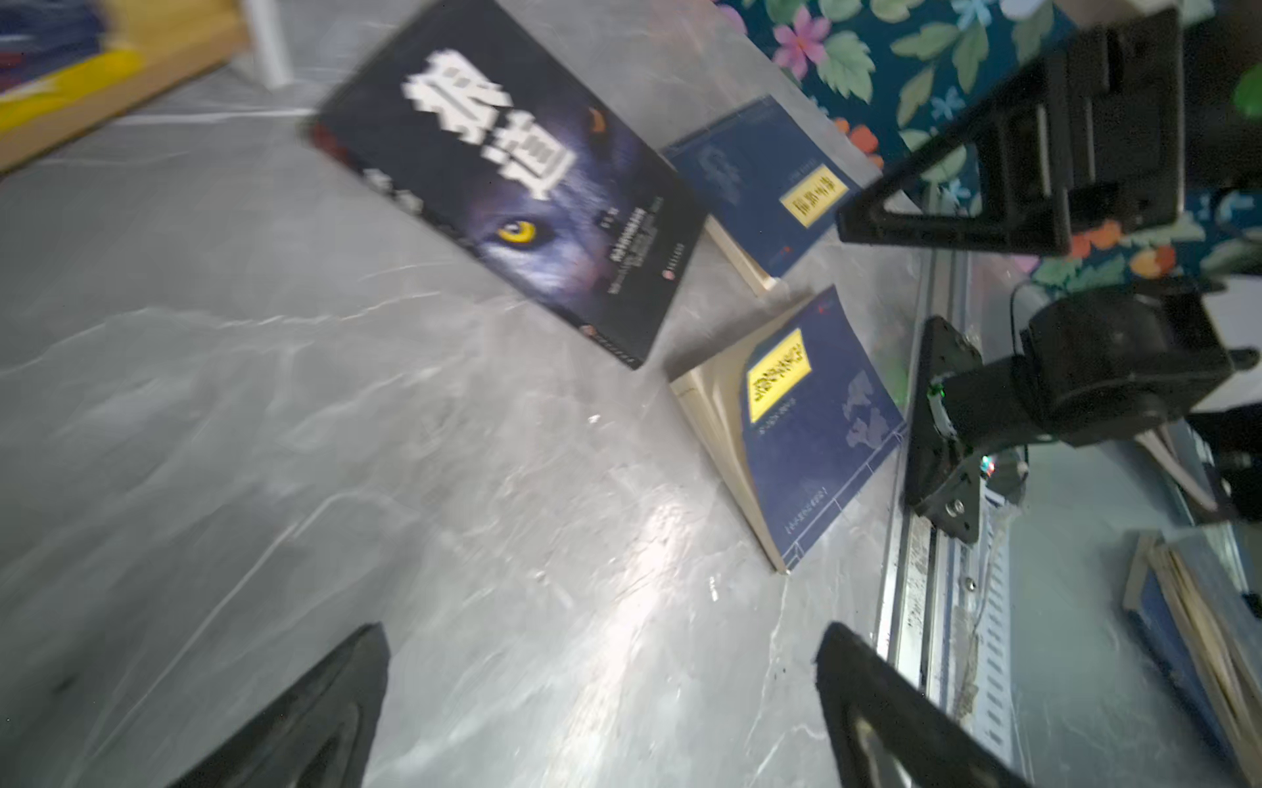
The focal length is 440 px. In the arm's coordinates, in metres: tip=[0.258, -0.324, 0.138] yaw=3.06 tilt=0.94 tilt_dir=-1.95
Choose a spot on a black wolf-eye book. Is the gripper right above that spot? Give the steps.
Black wolf-eye book: pixel (462, 121)
Going straight down, the gripper lands at: (495, 631)
Offset right in the image ≈ -0.049 m
Offset up in the image ≈ 0.249 m
Image right, in the arm's axes = (cos(yaw), sin(yaw)) = (cos(3.06), sin(3.06)) = (-0.997, 0.082)
Image up, in the arm's axes = (-sin(yaw), cos(yaw)) = (-0.082, -0.997)
Move = offset right × image right + offset up × image up = -0.049 × (-0.997, 0.082) + 0.249 × (-0.082, -0.997) = (0.028, -0.252) m
Target = tip + move = (0.258, -0.324) + (0.028, -0.252) = (0.286, -0.576) m
Length of the move = √(0.028² + (-0.252)²) = 0.254 m
Lined up (within 0.02 m)? 0.254 ≥ 0.02, so no
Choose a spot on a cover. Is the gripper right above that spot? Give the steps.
Cover: pixel (769, 184)
Going straight down, the gripper lands at: (495, 631)
Offset right in the image ≈ 0.194 m
Offset up in the image ≈ 0.315 m
Image right, in the arm's axes = (cos(yaw), sin(yaw)) = (cos(3.06), sin(3.06)) = (-0.997, 0.082)
Image up, in the arm's axes = (-sin(yaw), cos(yaw)) = (-0.082, -0.997)
Move = offset right × image right + offset up × image up = 0.194 × (-0.997, 0.082) + 0.315 × (-0.082, -0.997) = (-0.219, -0.298) m
Target = tip + move = (0.258, -0.324) + (-0.219, -0.298) = (0.039, -0.622) m
Length of the move = √((-0.219)² + (-0.298)²) = 0.370 m
Lined up (within 0.02 m)? 0.370 ≥ 0.02, so no
